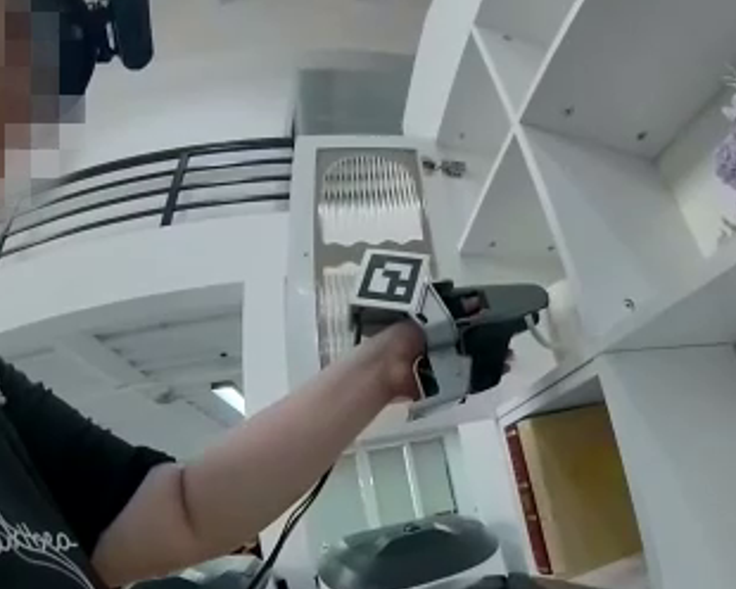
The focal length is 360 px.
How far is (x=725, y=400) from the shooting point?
0.788ft

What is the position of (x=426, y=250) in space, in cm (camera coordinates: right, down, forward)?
(10.2, -8.1, 67.1)

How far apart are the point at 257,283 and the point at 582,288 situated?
1.857 metres

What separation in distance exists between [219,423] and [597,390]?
15.410ft

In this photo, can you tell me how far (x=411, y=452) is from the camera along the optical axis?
18.596ft

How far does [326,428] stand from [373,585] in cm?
63.7

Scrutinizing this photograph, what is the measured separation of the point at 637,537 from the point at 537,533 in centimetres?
14.4

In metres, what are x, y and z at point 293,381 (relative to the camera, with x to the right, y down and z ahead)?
(-0.113, 0.122, 0.545)

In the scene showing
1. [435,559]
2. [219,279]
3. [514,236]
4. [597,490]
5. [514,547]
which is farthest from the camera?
[219,279]

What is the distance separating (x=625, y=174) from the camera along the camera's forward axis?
1.346 feet

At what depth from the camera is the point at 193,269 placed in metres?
2.050

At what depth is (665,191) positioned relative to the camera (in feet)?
1.339

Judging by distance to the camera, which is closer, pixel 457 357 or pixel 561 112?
pixel 457 357

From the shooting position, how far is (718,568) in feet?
0.491

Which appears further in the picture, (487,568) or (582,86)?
(487,568)

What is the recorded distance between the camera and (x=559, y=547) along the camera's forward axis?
1.047 feet

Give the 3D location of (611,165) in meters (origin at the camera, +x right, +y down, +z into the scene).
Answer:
(0.302, -0.195, 0.416)

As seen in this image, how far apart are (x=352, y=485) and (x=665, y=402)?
5.913 metres

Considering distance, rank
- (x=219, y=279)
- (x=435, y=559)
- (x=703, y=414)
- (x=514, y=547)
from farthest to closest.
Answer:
1. (x=219, y=279)
2. (x=514, y=547)
3. (x=435, y=559)
4. (x=703, y=414)

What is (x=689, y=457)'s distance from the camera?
0.211m

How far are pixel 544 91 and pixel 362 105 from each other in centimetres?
338.1

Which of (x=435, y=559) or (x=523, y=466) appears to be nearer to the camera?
(x=523, y=466)

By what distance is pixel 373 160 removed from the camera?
791 millimetres
